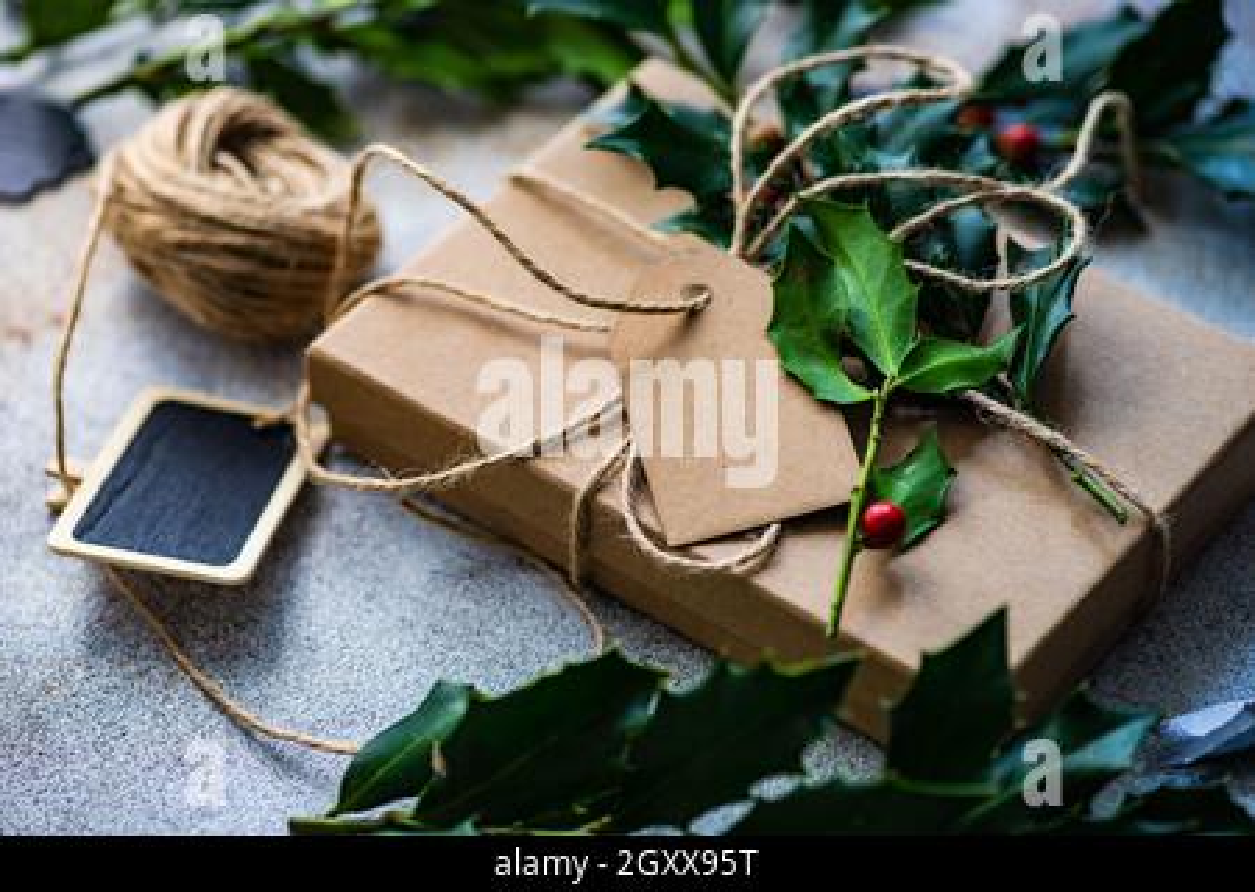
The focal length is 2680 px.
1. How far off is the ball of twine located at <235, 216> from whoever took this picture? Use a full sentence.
From the lens, the ball of twine located at <235, 216> is about 570 mm away.
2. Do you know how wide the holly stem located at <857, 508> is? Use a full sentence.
The width across the holly stem located at <857, 508> works out to 3 mm.
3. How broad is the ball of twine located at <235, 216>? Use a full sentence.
The physical width of the ball of twine located at <235, 216> comes out to 54 mm.
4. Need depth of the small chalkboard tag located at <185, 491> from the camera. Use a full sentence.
The small chalkboard tag located at <185, 491> sits 555 mm from the camera.
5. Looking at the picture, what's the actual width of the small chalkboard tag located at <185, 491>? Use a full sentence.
To fit around the small chalkboard tag located at <185, 491>, the fingers should spread 42 mm.
